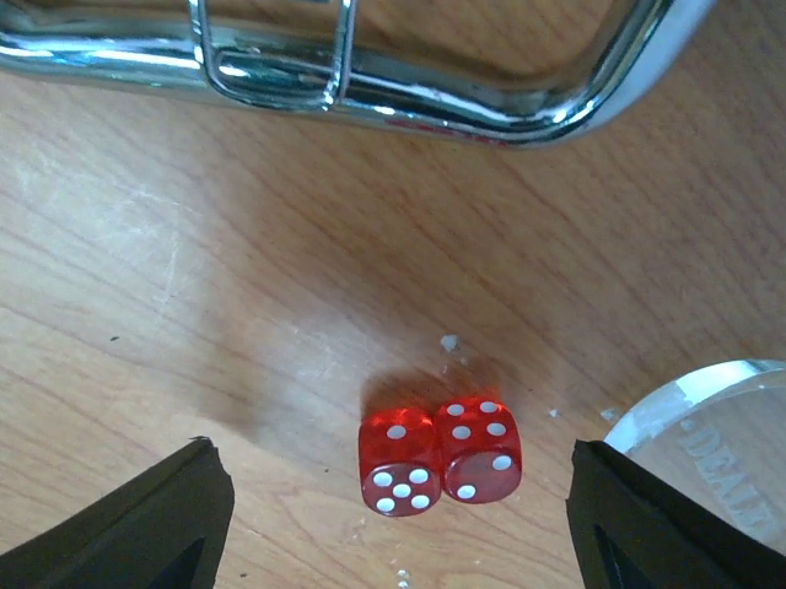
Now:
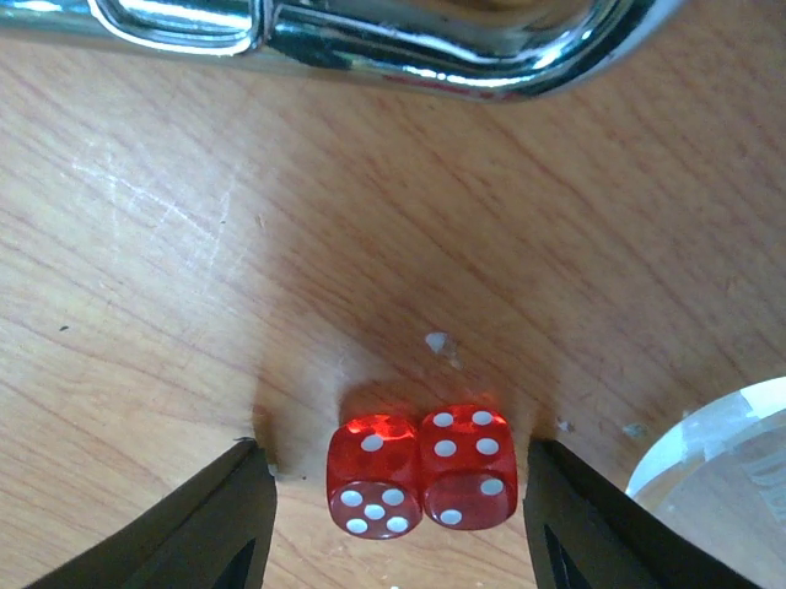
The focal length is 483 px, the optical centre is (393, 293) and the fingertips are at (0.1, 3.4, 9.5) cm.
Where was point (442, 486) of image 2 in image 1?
[460, 465]
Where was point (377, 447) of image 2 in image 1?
[401, 435]
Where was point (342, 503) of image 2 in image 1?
[374, 484]
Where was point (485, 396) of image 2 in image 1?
[489, 389]
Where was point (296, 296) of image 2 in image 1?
[331, 306]
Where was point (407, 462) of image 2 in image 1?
[428, 447]
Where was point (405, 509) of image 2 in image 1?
[428, 487]
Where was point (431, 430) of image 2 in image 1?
[447, 418]
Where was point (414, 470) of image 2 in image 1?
[436, 452]
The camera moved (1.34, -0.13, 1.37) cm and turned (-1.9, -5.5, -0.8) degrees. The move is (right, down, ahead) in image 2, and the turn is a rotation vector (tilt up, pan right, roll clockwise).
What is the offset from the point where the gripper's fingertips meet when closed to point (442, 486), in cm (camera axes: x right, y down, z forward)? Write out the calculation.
In image 1: (460, 465)
Lens distortion: small
With the camera's turn undone = (460, 465) rotated by (1.9, 5.5, 0.8) degrees = (505, 451)
Parallax in x = 505 - 442 = 63 px
Pixels from centre = 505 - 393 = 112 px
Depth = (focal length * move right - pixels from centre * move ahead) / parallax = (483 * 1.34 - 112 * 1.37) / 63 = (647.22 - 153.44) / 63 = 493.78 / 63 = 7.8 cm
Right of the camera = (x - centre x) * depth / focal length = (442 - 393) * 7.8 / 483 = 0.8 cm
Down from the camera = (y - centre y) * depth / focal length = (486 - 293) * 7.8 / 483 = 3.1 cm
From the fingertips = (right, down, depth) - fingertips = (0.8, 3.1, 7.8) - (0.1, 3.4, 9.5) = (0.7, -0.3, -1.7) cm
If I closed now, would that point be between the fingertips? yes
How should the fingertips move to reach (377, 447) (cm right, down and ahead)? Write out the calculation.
In image 1: (401, 435)
Lens distortion: small
With the camera's turn undone = (401, 435) rotated by (1.9, 5.5, 0.8) degrees = (445, 419)
Parallax in x = 445 - 377 = 68 px
Pixels from centre = 445 - 393 = 52 px
Depth = (focal length * move right - pixels from centre * move ahead) / parallax = (483 * 1.34 - 52 * 1.37) / 68 = (647.22 - 71.24) / 68 = 575.98 / 68 = 8.5 cm
Right of the camera = (x - centre x) * depth / focal length = (377 - 393) * 8.5 / 483 = -0.3 cm
Down from the camera = (y - centre y) * depth / focal length = (447 - 293) * 8.5 / 483 = 2.7 cm
From the fingertips = (right, down, depth) - fingertips = (-0.3, 2.7, 8.5) - (0.1, 3.4, 9.5) = (-0.4, -0.7, -1.0) cm
If I closed now, would that point be between the fingertips? maybe
